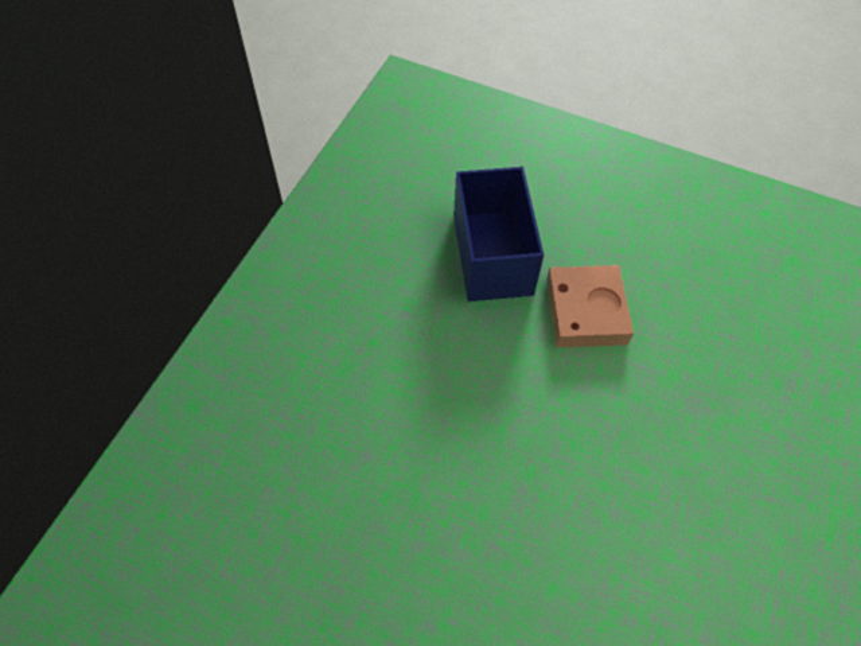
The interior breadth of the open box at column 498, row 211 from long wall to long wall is 7cm.
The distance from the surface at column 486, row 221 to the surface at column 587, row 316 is 17cm.
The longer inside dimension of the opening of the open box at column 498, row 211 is 11cm.
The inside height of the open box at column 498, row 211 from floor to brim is 7cm.
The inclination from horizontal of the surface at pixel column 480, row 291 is 90°.
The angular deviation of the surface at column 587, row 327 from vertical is 89°.
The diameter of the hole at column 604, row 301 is 4cm.
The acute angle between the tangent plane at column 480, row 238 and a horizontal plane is 0°.
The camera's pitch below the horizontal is 60°.
